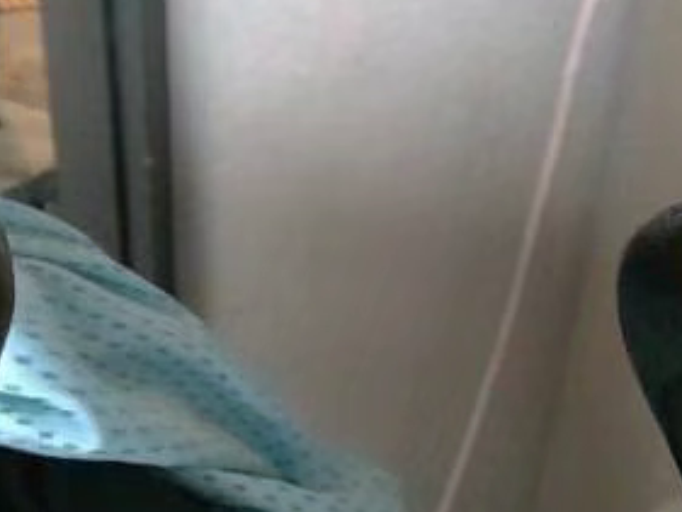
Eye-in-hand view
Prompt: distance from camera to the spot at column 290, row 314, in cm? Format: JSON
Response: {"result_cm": 77.1}

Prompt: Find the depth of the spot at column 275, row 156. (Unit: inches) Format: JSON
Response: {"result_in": 27.8}

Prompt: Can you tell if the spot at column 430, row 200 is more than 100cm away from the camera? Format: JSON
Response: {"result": false}

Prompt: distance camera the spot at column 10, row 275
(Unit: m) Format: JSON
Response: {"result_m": 0.105}

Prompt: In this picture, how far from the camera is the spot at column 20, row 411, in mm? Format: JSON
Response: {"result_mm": 203}

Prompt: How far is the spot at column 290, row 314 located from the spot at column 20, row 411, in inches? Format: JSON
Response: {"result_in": 22.4}

